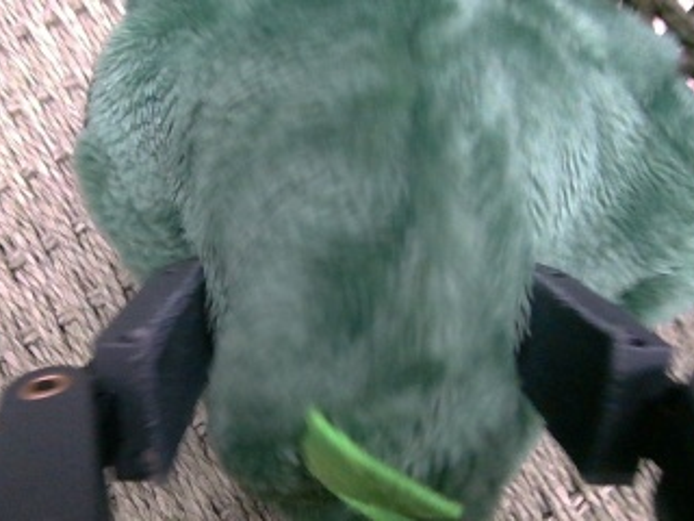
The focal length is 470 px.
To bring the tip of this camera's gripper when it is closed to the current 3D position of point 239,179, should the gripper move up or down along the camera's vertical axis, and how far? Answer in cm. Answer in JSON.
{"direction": "up", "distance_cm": 2.3}

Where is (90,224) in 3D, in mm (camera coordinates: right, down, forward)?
(-85, -12, 150)

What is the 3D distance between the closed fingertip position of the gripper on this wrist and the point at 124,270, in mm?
81

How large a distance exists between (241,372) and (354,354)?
20mm

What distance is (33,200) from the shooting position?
0.151 meters

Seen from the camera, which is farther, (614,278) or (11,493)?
(614,278)

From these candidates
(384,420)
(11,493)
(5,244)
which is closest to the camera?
(11,493)

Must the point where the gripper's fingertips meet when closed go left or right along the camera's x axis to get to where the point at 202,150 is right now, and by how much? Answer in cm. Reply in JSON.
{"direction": "left", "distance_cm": 3.0}

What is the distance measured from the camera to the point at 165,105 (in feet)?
0.310

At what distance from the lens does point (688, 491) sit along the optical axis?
6.4 centimetres

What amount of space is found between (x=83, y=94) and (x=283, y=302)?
13.2 centimetres

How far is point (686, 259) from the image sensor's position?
0.341 feet

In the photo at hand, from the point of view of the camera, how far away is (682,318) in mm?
161

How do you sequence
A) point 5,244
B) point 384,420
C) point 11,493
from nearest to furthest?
point 11,493
point 384,420
point 5,244

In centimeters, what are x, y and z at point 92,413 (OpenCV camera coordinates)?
(-3.3, 2.0, 5.9)

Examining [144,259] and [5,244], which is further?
[5,244]

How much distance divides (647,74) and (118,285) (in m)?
0.151

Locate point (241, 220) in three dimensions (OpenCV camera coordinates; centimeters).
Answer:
(-2.0, -0.7, 8.7)

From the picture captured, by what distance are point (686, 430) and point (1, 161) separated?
194 mm

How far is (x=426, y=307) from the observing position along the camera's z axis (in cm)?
8.2

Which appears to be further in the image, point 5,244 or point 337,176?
point 5,244

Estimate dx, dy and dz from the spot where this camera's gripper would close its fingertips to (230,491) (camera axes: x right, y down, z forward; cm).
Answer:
(-3.6, 6.1, 2.2)

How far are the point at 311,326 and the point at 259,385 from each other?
1.4 centimetres

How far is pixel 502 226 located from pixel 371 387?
0.121ft

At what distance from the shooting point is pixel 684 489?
0.065 meters

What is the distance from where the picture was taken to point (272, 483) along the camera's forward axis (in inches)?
3.39

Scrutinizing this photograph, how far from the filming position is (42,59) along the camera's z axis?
162 mm
